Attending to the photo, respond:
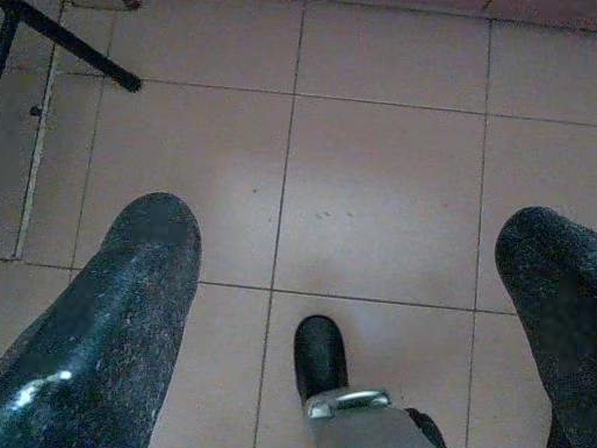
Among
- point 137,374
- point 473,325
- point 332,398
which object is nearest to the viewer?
point 137,374

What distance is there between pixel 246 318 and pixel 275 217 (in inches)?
5.98

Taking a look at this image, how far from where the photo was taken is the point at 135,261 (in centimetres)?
7.4

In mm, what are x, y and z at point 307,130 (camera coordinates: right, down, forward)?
(14, -141, 706)

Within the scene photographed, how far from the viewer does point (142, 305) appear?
0.071 metres

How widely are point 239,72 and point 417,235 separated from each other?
36.1 cm

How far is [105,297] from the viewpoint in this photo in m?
0.068

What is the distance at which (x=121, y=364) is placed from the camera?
0.066 meters

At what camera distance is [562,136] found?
2.251 ft

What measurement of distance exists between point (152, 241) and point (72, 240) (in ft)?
2.292

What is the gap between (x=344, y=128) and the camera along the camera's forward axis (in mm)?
700

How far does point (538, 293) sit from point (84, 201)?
2.379 feet

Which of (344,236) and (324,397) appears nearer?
(324,397)

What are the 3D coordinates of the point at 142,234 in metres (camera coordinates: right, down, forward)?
(-0.026, 0.002, 0.081)

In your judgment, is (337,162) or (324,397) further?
(337,162)

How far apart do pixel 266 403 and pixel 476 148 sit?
0.483 m

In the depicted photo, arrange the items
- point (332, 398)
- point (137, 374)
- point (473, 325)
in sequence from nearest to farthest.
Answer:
point (137, 374) < point (332, 398) < point (473, 325)

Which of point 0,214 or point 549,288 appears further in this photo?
point 0,214

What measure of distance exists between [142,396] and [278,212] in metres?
0.627

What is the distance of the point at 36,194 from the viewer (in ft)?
2.351

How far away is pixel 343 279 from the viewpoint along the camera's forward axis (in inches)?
27.03

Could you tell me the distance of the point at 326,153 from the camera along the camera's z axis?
699mm

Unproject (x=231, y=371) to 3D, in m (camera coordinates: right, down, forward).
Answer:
(-0.094, 0.209, 0.684)
